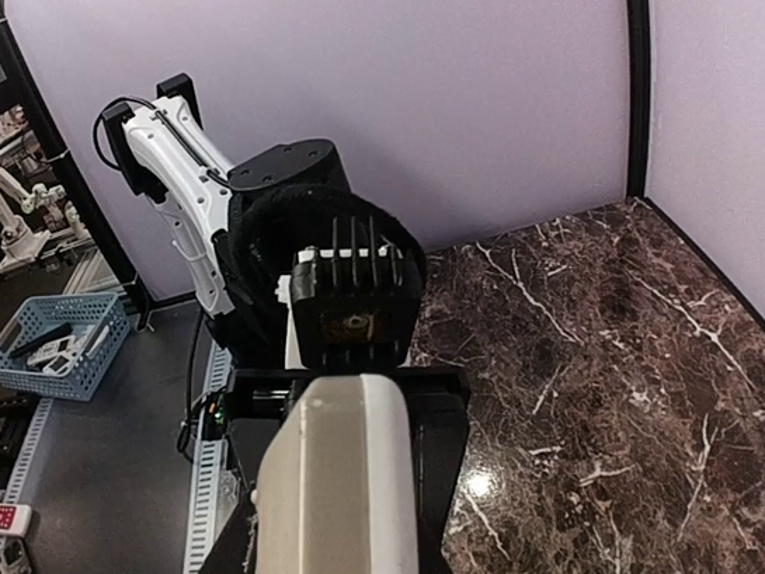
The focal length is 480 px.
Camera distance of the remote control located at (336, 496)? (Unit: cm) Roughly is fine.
6 centimetres
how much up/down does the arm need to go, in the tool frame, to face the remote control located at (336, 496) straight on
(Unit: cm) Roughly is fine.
Up 3 centimetres
